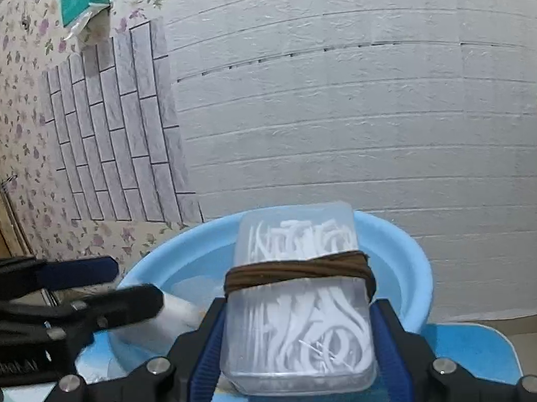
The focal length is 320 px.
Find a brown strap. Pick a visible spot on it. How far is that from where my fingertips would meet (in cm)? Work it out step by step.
Where the fingertips would meet: at (304, 308), depth ≈ 12.9 cm
Brown strap: at (346, 264), depth ≈ 11.5 cm
Ahead = object depth − fingertip depth = 11.5 − 12.9 = -1.4 cm
Right of the fingertips ≈ 1.5 cm
Down from the fingertips ≈ -2.1 cm
Distance = √(ahead² + right² + down²) = √((-1.4)² + 1.5² + (-2.1)²) = 2.9 cm
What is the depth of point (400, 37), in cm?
55.7
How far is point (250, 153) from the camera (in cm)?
74.9
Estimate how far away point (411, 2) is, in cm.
51.4
